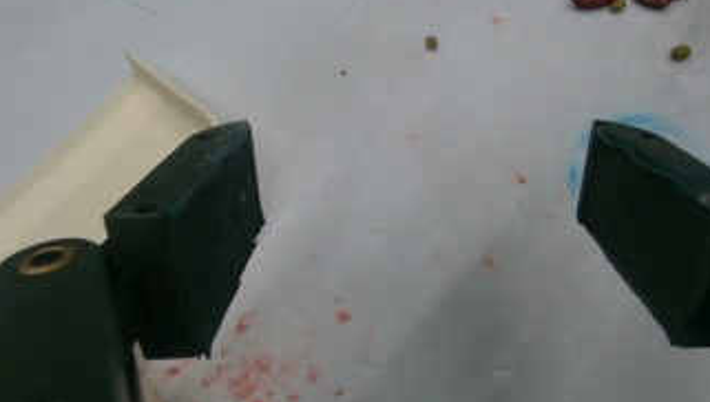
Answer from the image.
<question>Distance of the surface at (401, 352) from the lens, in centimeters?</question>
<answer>In this image, the depth of the surface at (401, 352) is roughly 13.6 centimeters.</answer>
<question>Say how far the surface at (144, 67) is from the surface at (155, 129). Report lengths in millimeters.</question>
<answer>From the surface at (144, 67) to the surface at (155, 129) it is 26 millimeters.</answer>
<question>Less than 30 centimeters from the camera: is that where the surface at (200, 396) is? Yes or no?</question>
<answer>yes</answer>
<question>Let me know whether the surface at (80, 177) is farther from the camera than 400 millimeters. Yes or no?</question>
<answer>no</answer>
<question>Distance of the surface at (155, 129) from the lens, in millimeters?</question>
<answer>From the lens, the surface at (155, 129) is about 205 millimeters away.</answer>
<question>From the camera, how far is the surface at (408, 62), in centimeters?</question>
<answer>The distance from the camera to the surface at (408, 62) is 18.5 centimeters.</answer>
